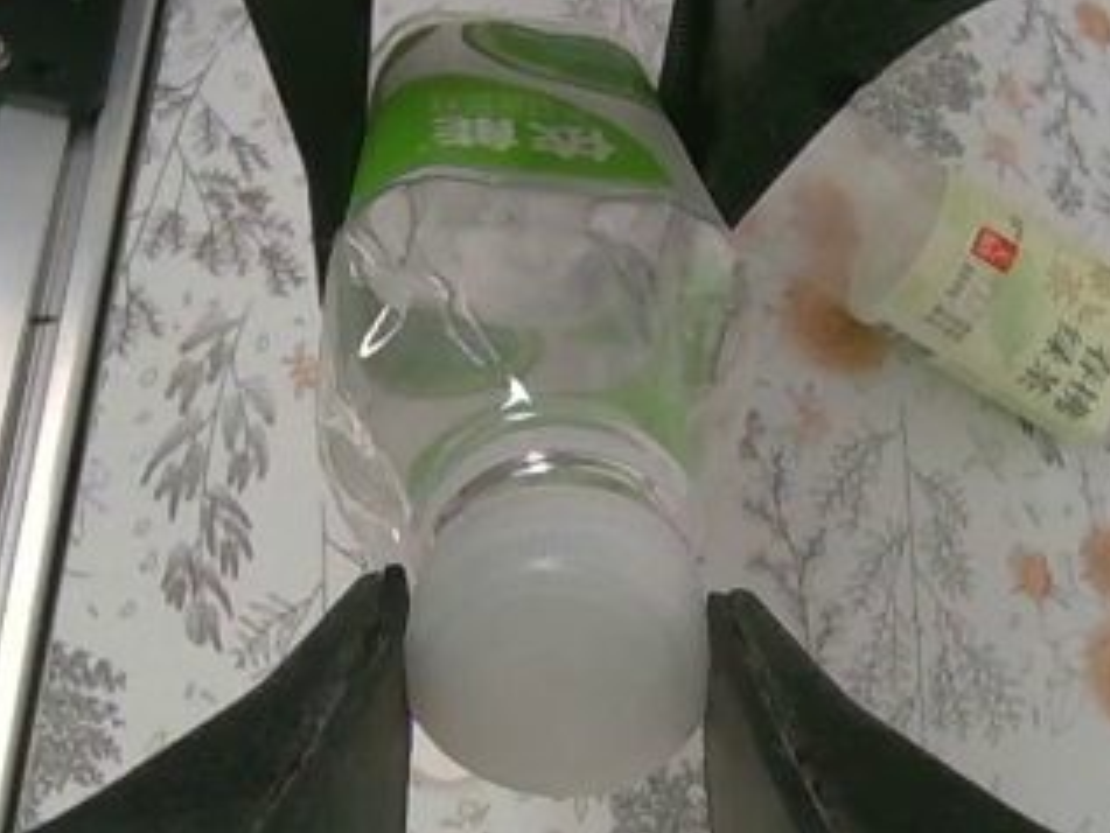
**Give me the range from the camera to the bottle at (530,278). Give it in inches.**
6.9 inches.

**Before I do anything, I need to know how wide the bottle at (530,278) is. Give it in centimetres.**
5.3 centimetres.

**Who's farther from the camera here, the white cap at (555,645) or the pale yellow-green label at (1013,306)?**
The pale yellow-green label.

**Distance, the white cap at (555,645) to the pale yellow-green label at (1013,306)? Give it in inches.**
15.0 inches.

